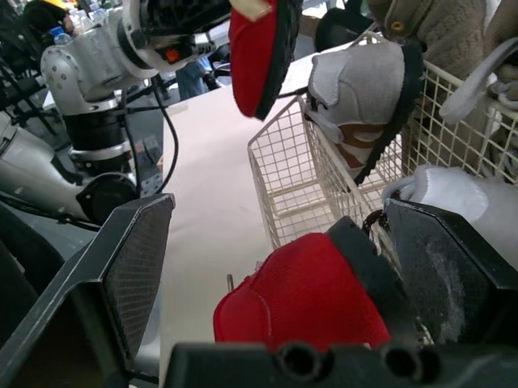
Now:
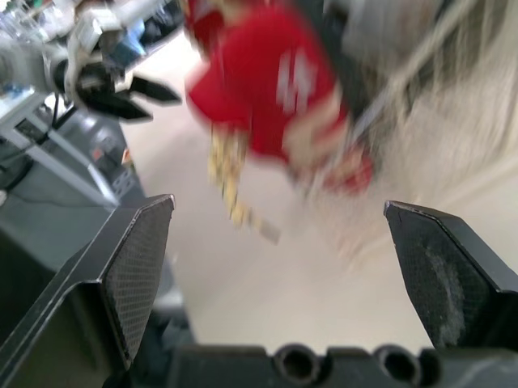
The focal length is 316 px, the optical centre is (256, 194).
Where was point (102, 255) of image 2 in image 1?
on the gripper
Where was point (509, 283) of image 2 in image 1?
on the gripper
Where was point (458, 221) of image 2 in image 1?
on the gripper
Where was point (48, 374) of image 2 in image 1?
on the gripper
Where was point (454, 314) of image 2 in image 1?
on the gripper
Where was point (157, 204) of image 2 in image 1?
on the gripper
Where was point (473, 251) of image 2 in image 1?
on the gripper
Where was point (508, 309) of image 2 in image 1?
on the gripper
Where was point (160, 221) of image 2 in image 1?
on the gripper
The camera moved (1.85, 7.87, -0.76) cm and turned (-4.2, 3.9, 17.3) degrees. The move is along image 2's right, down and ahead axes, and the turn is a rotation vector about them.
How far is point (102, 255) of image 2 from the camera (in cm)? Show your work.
Match in image 1: it moves with the camera, so can't triangulate
Depth by eye ≈ 6.4 cm
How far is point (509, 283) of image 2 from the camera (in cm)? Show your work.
Match in image 1: it moves with the camera, so can't triangulate
Depth by eye ≈ 5.8 cm
